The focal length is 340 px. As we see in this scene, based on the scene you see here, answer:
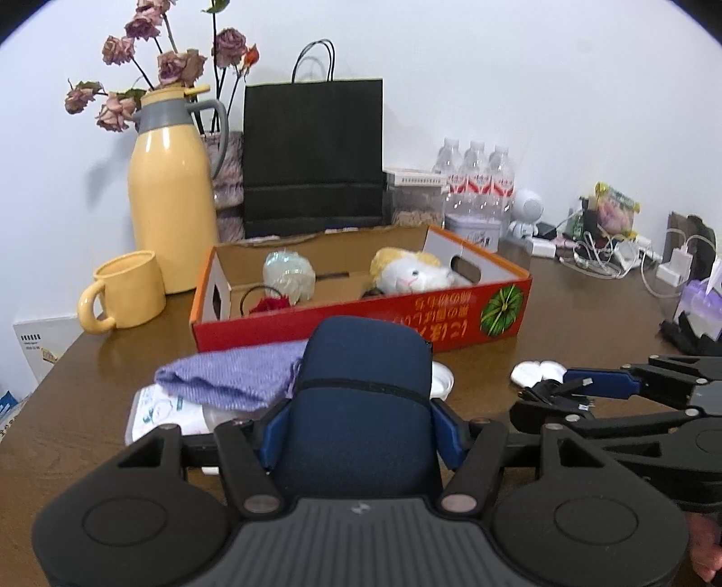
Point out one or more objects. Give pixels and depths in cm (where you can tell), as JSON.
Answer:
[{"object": "plush toy", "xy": [411, 276], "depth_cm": 33.8}, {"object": "tissue pack", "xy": [158, 407], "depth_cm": 18.5}, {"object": "yellow jug", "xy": [174, 203], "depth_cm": 39.6}, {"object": "purple cloth", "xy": [226, 375], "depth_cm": 17.9}, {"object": "clear wrapped ball", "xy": [289, 276]}, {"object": "red cardboard box", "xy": [451, 312], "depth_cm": 30.0}]

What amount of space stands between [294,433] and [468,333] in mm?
243

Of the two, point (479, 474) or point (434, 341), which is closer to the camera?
point (479, 474)

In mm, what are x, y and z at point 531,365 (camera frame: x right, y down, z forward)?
(157, 36, 282)

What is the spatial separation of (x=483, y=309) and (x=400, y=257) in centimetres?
11.7

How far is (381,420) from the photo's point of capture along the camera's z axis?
12.4 cm

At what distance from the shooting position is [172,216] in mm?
401

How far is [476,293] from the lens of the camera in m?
0.30

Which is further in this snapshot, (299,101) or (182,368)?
(299,101)

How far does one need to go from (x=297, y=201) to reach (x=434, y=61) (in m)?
0.44

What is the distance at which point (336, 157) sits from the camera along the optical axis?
543 mm

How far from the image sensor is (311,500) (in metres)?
0.06

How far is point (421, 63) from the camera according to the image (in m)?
0.55

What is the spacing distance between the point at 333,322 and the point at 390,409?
61mm

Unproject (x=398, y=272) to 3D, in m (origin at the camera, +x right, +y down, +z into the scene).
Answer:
(0.040, -0.057, 0.355)

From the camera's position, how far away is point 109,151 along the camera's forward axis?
53.9 centimetres

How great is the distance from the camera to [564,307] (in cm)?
42.6

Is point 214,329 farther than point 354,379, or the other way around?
point 214,329
